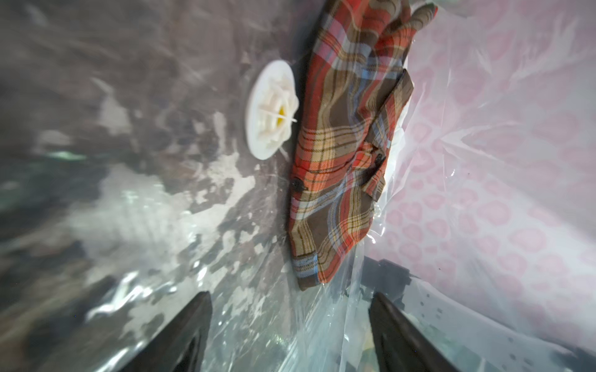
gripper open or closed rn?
Open
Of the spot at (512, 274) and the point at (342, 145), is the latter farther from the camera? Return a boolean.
False
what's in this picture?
A wrist-camera view of a dark, shiny surface with a folded plaid cloth, a white round cap-like piece, and clear plastic with a pink spotted pattern behind it, with two dark gripper fingers at the bottom edge.
